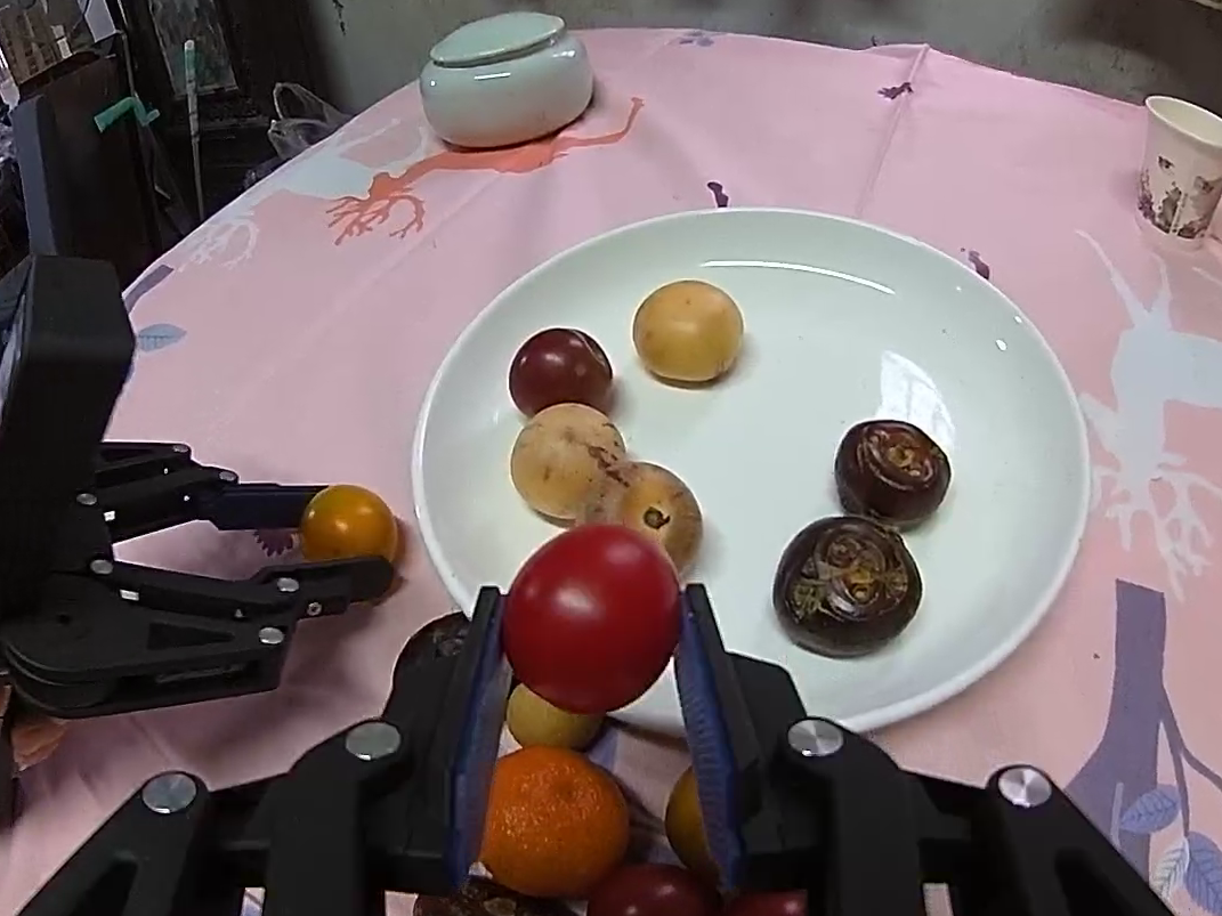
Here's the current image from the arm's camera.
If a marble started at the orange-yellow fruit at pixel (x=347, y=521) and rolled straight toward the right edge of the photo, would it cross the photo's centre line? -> yes
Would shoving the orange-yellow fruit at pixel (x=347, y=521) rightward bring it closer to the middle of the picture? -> yes
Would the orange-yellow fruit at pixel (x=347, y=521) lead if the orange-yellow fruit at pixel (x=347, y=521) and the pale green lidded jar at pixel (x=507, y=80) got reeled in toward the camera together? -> yes
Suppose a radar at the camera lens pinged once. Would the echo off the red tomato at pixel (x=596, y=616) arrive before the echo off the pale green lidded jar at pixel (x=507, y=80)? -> yes
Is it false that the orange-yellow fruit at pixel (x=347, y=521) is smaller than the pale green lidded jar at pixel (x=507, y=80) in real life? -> no
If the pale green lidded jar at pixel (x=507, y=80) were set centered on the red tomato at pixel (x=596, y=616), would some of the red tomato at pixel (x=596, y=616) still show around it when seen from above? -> no
